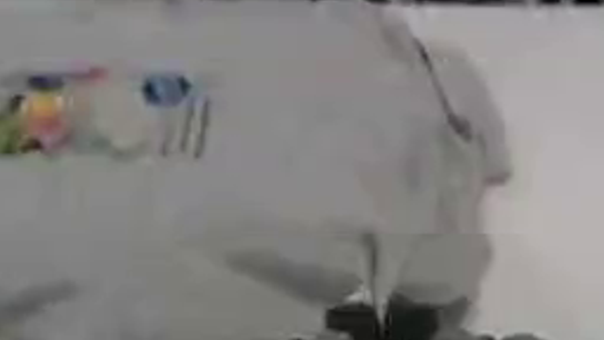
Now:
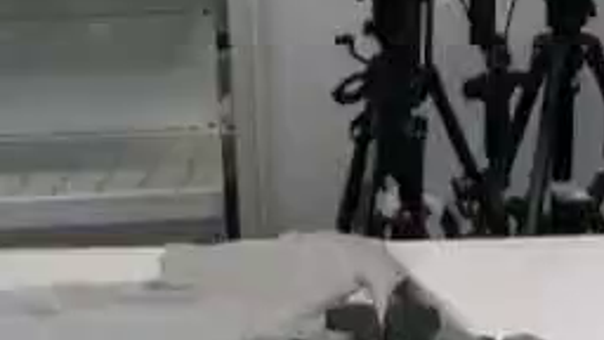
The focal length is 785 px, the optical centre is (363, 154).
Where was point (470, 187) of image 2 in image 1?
out of view
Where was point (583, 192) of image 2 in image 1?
out of view
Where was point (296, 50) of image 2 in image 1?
out of view
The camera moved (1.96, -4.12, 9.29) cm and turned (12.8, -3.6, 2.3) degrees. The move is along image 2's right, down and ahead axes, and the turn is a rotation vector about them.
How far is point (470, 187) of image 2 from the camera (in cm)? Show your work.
Same point in image 1: out of view, so can't triangulate
Depth: about 118.0 cm
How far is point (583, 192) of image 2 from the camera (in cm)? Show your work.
Same point in image 1: out of view, so can't triangulate
Depth: about 129.0 cm
